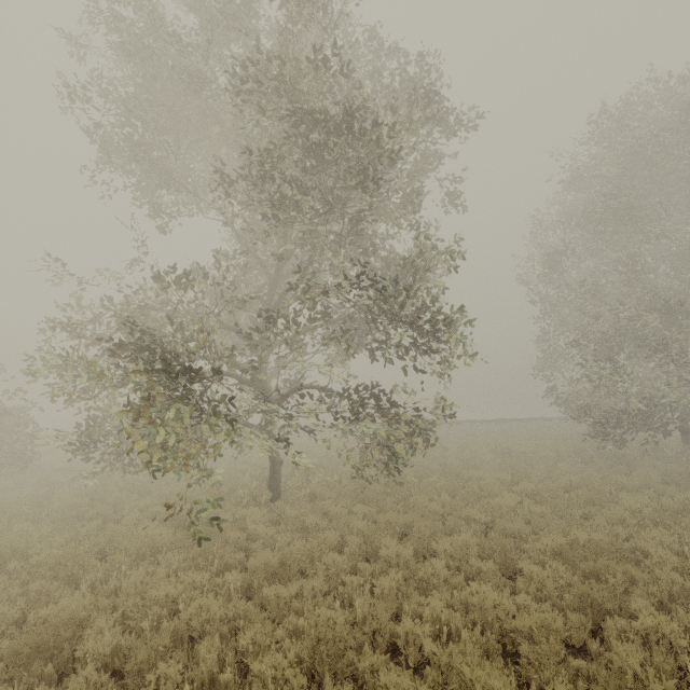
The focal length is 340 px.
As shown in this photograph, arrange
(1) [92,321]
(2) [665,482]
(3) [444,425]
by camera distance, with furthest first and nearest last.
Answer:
(3) [444,425]
(2) [665,482]
(1) [92,321]

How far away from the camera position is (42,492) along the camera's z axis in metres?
12.4

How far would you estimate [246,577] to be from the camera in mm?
6629

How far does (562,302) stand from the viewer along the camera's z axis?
54.4ft

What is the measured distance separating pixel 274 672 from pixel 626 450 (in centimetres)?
2064

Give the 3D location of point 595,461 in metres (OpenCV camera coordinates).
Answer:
(11.34, 5.29, 15.61)

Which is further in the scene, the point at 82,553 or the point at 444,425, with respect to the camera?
the point at 444,425

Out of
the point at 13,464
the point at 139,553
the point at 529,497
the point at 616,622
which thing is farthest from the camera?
the point at 13,464

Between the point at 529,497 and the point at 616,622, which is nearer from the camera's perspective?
the point at 616,622

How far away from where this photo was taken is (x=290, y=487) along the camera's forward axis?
13273 millimetres

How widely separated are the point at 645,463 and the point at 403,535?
1241 cm

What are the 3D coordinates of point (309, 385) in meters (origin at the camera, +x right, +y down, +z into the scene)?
(-1.08, 1.24, 10.59)

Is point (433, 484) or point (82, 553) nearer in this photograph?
point (82, 553)

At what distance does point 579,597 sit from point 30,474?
2045cm

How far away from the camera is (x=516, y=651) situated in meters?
4.95

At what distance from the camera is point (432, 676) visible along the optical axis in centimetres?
429

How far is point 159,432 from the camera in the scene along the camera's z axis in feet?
18.5

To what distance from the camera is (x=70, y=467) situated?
16656mm

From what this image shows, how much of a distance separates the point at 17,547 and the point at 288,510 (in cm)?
605

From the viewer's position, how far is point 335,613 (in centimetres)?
513

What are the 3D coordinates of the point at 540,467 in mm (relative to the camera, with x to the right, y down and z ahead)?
(8406, 5257, 14820)

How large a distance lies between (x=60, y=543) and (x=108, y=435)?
14.0 ft

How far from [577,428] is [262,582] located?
2911 centimetres
